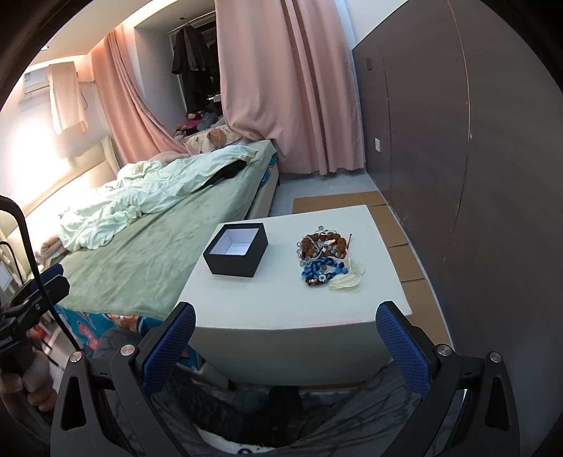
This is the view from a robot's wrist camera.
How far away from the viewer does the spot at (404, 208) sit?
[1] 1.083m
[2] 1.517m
1
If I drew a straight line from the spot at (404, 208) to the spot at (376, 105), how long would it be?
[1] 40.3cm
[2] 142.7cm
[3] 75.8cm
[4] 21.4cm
3
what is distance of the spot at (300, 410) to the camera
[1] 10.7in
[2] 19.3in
2
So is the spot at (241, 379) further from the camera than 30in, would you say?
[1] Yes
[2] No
2
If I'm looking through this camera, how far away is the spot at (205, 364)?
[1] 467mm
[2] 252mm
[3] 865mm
1
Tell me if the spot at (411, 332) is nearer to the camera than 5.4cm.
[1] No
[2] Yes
1
